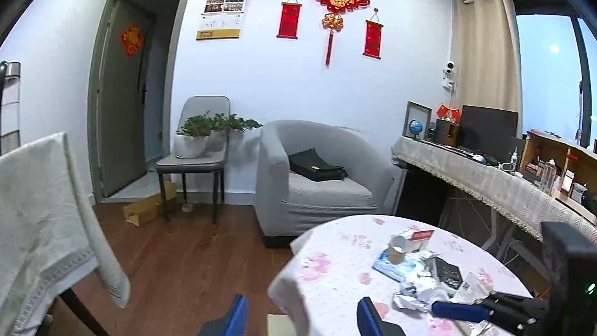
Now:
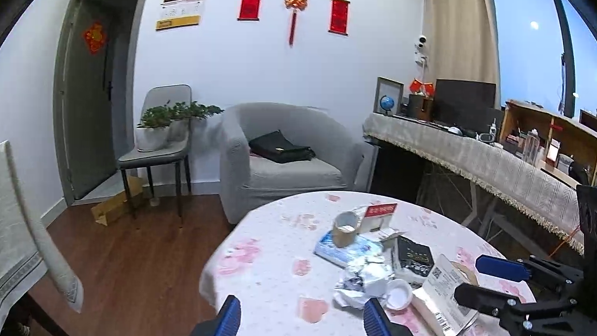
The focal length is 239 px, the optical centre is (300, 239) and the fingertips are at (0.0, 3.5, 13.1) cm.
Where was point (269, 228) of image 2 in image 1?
[333, 244]
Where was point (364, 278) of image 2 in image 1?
[417, 287]
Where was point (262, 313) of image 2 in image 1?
[342, 311]
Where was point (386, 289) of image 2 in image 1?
[430, 296]
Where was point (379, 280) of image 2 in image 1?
[428, 289]
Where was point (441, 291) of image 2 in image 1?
[468, 300]
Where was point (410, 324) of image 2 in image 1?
[446, 323]
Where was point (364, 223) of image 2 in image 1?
[410, 245]
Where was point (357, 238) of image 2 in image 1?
[405, 257]
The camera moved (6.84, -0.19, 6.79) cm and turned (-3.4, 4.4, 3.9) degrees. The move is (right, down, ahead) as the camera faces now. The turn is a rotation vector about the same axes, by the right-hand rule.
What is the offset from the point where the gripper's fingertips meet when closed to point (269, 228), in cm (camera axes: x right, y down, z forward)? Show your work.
Same point in image 1: (333, 244)
Lens distortion: small
With the camera's turn undone = (333, 244) rotated by (3.4, -4.4, -3.9) degrees = (314, 228)
Disparity in x = 314 - 269 = 45 px
Pixels from centre = 314 - 300 = 14 px
Depth = (focal length · move right - pixels from centre · move ahead) / disparity = (239 · 6.84 - 14 · 6.79) / 45 = (1634.76 - 95.06) / 45 = 1539.7 / 45 = 34.2 cm
Right of the camera = (x - centre x) · depth / focal length = (269 - 300) · 34.2 / 239 = -4.4 cm
Down from the camera = (y - centre y) · depth / focal length = (228 - 239) · 34.2 / 239 = -1.6 cm
From the fingertips = (right, down, depth) - fingertips = (-4.4, -1.6, 34.2) - (0.0, 3.5, 13.1) = (-4.4, -5.1, 21.1) cm
Is that point where the fingertips would close? no
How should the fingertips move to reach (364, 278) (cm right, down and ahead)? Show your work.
Same point in image 1: (417, 287)
Lens distortion: too large to triangulate
Estimated depth ≈ 21.2 cm
Right of the camera ≈ 5.9 cm
Down from the camera ≈ 3.6 cm
From the fingertips = (right, down, depth) - fingertips = (5.9, 3.6, 21.2) - (0.0, 3.5, 13.1) = (5.9, 0.1, 8.1) cm
Is that point where the fingertips would close? no
